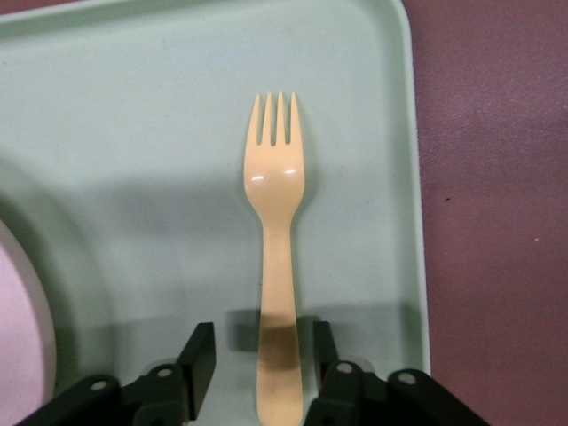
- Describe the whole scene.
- A pale yellow-orange fork lies on a light green tray with its tines pointing toward the top of the photo. A rounded pink object is partly visible at the left edge, and a dark reddish surface shows beyond the tray. The black fingers of a gripper reach in from the bottom, on either side of the fork's handle.
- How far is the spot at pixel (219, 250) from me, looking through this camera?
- 15.8 cm
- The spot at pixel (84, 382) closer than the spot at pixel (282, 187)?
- yes
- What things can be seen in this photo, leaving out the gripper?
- A pale yellow-orange fork, a light green tray, part of a rounded pink object and a dark reddish surface can be seen.
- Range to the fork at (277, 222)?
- 14.8 cm
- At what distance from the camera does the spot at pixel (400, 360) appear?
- 15.4 cm
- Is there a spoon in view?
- No, there is no spoon in view.
